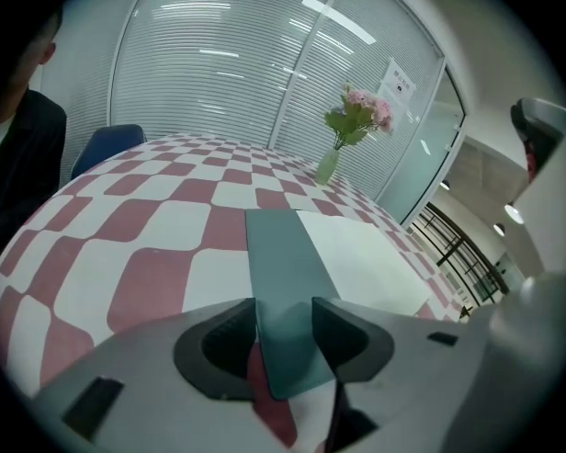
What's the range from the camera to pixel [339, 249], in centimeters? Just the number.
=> 19.3
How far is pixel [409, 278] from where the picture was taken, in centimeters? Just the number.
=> 18.7
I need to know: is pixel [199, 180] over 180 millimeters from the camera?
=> yes
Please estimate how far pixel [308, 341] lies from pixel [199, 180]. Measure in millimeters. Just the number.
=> 295
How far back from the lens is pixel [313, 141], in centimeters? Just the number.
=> 79.8
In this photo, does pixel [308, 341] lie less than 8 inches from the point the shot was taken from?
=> yes
